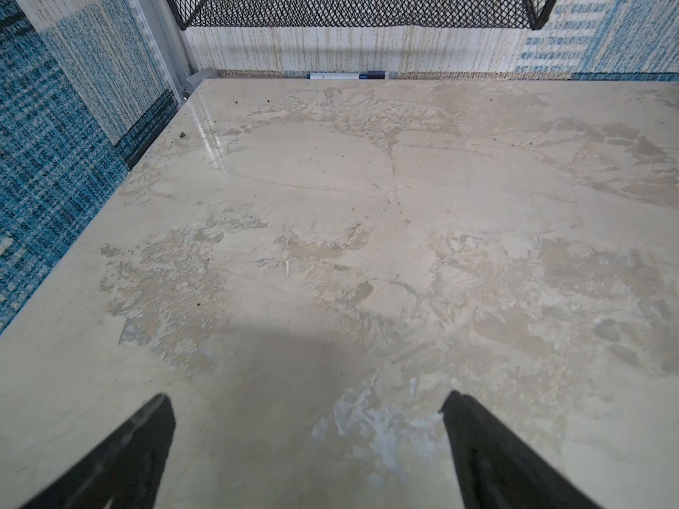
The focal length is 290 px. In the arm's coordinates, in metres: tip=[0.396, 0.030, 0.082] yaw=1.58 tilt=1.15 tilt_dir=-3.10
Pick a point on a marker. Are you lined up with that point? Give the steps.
Marker: at (347, 75)
Spot straight below the gripper: (328, 439)
Offset right in the image ≈ 0.033 m
Offset up in the image ≈ 0.372 m
Image right, in the arm's axes = (cos(yaw), sin(yaw)) = (cos(1.58), sin(1.58)) = (-0.009, 1.000)
Image up, in the arm's axes = (-sin(yaw), cos(yaw)) = (-1.000, -0.009)
Move = offset right × image right + offset up × image up = 0.033 × (-0.009, 1.000) + 0.372 × (-1.000, -0.009) = (-0.372, 0.030) m
Target = tip + move = (0.396, 0.030) + (-0.372, 0.030) = (0.024, 0.060) m
Length of the move = √((-0.372)² + 0.030²) = 0.373 m
Lined up (within 0.02 m)? 0.373 ≥ 0.02, so no
